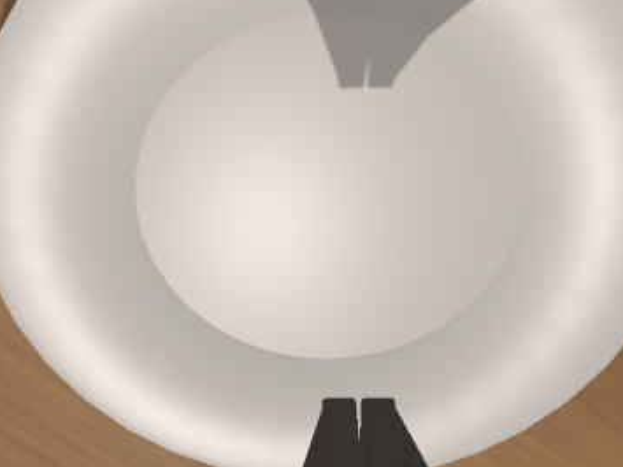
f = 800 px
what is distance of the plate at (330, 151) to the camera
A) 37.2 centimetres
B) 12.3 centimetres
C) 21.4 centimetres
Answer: C
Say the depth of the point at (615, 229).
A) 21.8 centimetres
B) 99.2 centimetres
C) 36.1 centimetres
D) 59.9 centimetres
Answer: A
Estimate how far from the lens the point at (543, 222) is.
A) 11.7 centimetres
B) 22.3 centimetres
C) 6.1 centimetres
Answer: B
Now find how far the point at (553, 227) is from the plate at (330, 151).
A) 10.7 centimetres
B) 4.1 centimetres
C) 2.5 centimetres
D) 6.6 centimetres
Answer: D
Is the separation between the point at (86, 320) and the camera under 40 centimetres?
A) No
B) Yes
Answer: B
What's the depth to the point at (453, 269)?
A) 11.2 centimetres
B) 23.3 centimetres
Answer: B
